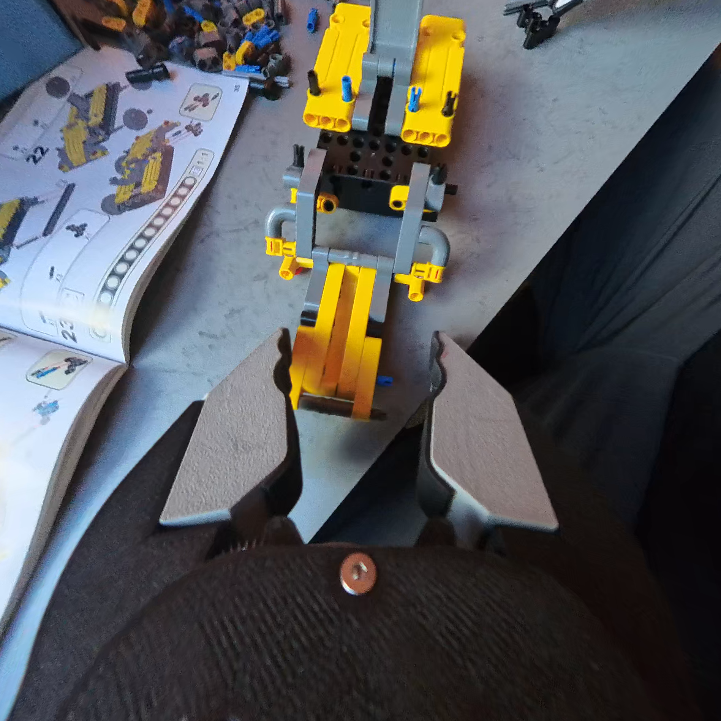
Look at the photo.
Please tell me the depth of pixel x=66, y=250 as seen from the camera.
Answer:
15.0 cm
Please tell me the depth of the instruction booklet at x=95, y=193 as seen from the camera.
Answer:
16.5 cm
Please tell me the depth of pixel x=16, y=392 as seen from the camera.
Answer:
13.6 cm
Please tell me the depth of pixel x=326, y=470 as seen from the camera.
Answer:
14.7 cm
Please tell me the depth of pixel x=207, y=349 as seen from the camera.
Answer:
15.8 cm
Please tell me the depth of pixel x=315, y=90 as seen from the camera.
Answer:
14.6 cm
